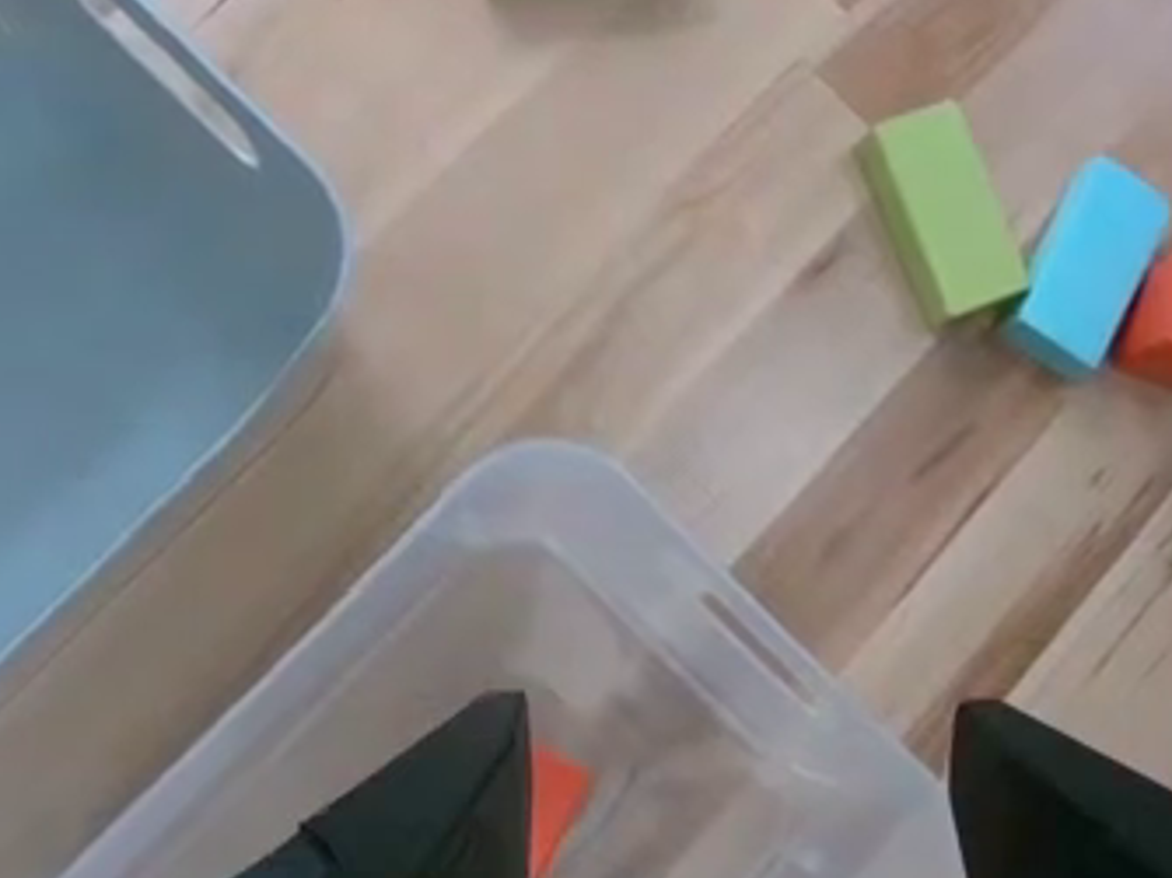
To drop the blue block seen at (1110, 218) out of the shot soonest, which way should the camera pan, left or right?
Left.
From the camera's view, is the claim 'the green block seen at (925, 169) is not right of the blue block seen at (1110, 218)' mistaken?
No.
